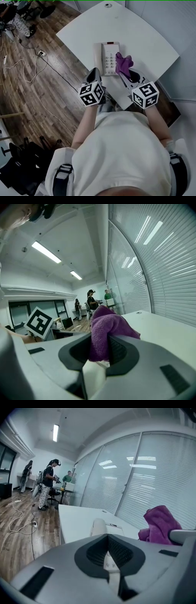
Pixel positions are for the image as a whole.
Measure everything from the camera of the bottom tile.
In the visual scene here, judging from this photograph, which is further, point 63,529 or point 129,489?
point 129,489

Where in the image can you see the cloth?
(160,522)

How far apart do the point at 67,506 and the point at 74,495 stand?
1.779m

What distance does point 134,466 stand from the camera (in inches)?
23.26

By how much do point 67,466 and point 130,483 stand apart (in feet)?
13.996

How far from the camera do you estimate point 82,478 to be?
180.4 centimetres

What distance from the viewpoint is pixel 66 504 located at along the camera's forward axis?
260.5 cm

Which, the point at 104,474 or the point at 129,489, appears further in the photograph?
the point at 104,474

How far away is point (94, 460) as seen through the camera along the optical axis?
1.426 meters

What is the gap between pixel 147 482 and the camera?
1.559ft

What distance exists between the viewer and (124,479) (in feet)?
2.268

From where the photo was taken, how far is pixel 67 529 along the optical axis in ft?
0.834

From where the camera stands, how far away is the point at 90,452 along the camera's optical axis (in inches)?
70.72

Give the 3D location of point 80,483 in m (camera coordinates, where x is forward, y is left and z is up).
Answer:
(1.831, 0.582, 0.740)

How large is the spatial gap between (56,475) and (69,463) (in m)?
1.082

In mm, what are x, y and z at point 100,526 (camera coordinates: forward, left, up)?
(233, -11, -83)

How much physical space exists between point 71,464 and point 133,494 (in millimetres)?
4434

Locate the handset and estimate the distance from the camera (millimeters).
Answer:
[99,526], 232 millimeters

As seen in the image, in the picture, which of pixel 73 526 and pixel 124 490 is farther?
pixel 124 490
